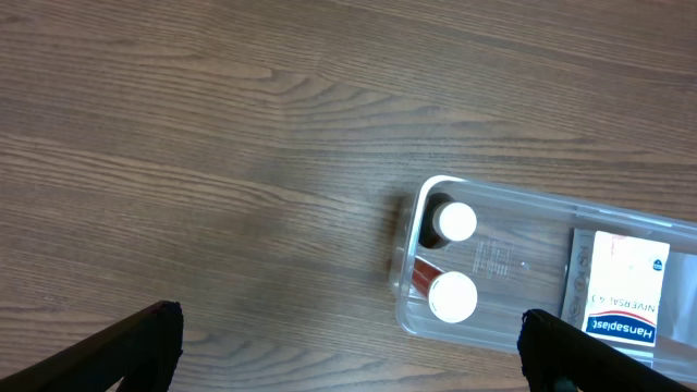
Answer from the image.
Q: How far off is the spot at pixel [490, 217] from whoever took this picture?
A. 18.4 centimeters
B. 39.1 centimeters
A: B. 39.1 centimeters
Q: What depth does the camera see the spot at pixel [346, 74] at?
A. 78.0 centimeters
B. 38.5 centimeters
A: B. 38.5 centimeters
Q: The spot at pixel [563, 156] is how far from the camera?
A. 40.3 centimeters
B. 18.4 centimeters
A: A. 40.3 centimeters
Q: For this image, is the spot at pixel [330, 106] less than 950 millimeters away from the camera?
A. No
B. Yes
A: B. Yes
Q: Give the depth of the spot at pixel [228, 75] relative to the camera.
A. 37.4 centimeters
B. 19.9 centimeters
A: A. 37.4 centimeters
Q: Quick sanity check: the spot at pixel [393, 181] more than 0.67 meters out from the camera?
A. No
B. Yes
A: A. No
